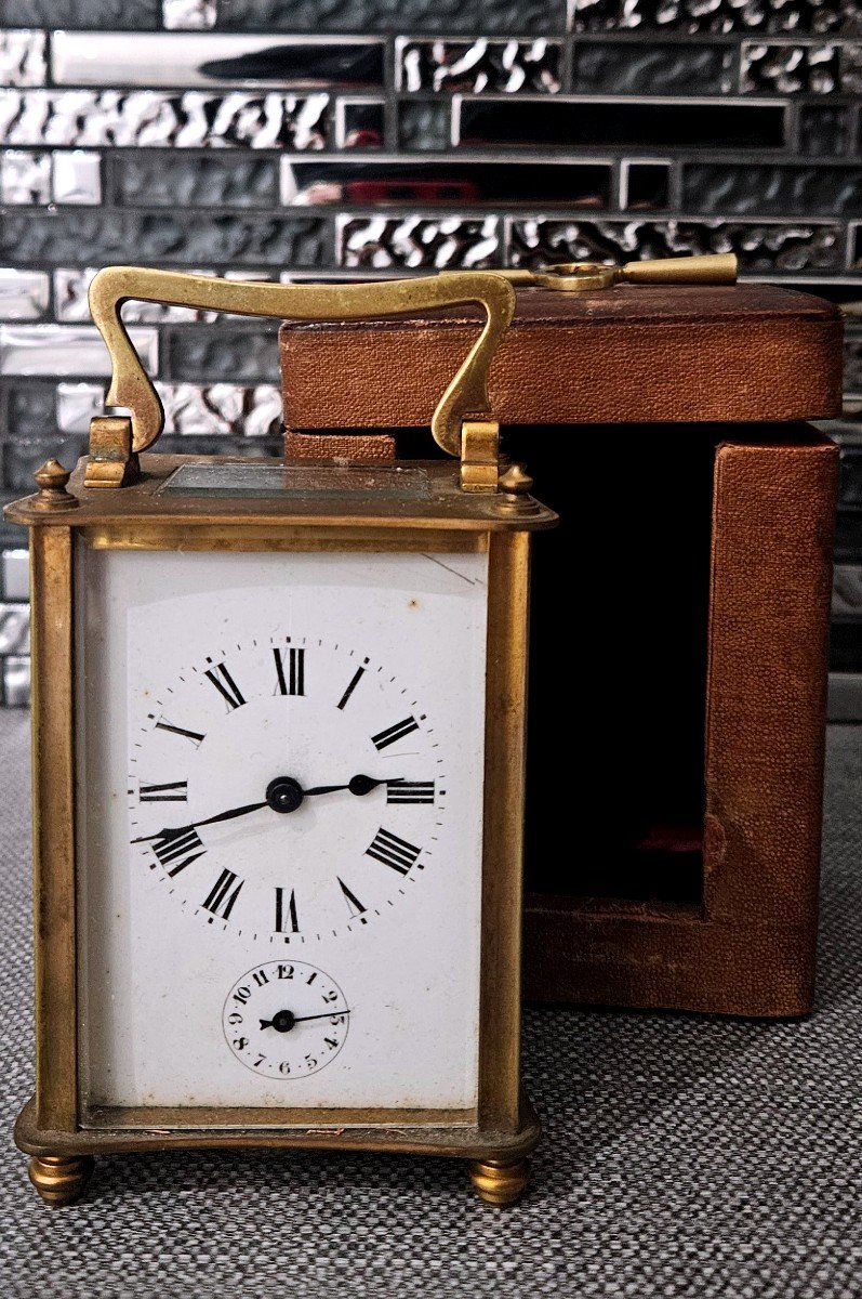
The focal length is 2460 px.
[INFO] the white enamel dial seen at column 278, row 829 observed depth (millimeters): 408
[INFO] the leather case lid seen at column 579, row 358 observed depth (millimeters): 456
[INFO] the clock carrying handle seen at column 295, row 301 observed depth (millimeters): 407
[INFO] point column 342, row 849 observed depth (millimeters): 409
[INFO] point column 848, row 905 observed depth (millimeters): 532
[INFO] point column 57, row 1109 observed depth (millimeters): 407
